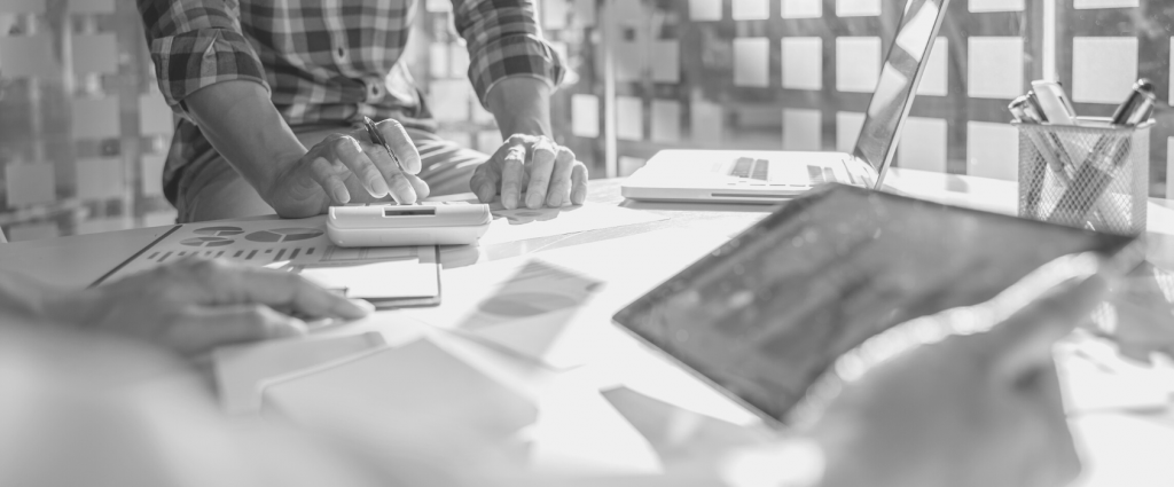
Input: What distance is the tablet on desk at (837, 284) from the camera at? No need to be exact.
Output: 633 mm
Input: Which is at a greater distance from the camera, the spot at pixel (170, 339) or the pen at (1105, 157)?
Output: The pen at (1105, 157)
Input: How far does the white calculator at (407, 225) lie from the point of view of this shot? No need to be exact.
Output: 947 mm
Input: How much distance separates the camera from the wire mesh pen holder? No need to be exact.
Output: 867 mm
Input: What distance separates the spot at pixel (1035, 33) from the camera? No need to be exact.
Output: 1392 mm
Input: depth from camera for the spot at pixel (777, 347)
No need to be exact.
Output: 618 mm
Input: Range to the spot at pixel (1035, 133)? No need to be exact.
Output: 894 mm
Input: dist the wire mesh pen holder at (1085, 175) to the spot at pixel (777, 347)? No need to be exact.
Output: 368 mm
